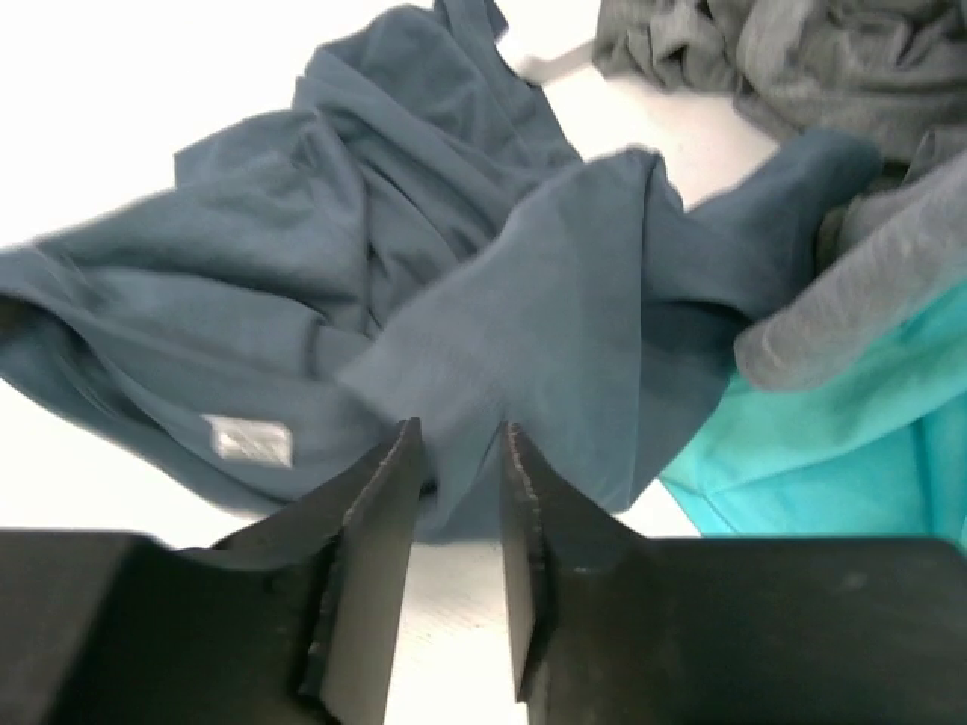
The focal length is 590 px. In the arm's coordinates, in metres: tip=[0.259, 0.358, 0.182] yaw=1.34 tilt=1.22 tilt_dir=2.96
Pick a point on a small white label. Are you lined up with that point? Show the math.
Small white label: at (253, 441)
Going straight down, the gripper lands at: (493, 480)
Offset right in the picture ≈ -0.087 m
Offset up in the picture ≈ 0.012 m
Picture right, in the arm's axes = (cos(yaw), sin(yaw)) = (cos(1.34), sin(1.34)) = (0.229, 0.973)
Picture up, in the arm's axes = (-sin(yaw), cos(yaw)) = (-0.973, 0.229)
Move = offset right * picture right + offset up * picture up = -0.087 * (0.229, 0.973) + 0.012 * (-0.973, 0.229) = (-0.032, -0.082) m
New position = tip + move = (0.259, 0.358) + (-0.032, -0.082) = (0.227, 0.276) m
Length of the move = sqrt((-0.032)^2 + (-0.082)^2) = 0.088 m
Lined up (within 0.02 m)? 0.088 >= 0.02, so no
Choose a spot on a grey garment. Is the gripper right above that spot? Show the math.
Grey garment: at (874, 68)
Going straight down, the gripper lands at: (493, 480)
Offset right in the picture ≈ 0.201 m
Offset up in the picture ≈ 0.228 m
Picture right, in the arm's axes = (cos(yaw), sin(yaw)) = (cos(1.34), sin(1.34)) = (0.229, 0.973)
Picture up, in the arm's axes = (-sin(yaw), cos(yaw)) = (-0.973, 0.229)
Move = offset right * picture right + offset up * picture up = 0.201 * (0.229, 0.973) + 0.228 * (-0.973, 0.229) = (-0.176, 0.248) m
New position = tip + move = (0.259, 0.358) + (-0.176, 0.248) = (0.083, 0.606) m
Length of the move = sqrt((-0.176)^2 + 0.248^2) = 0.304 m
Lined up (within 0.02 m)? 0.304 >= 0.02, so no
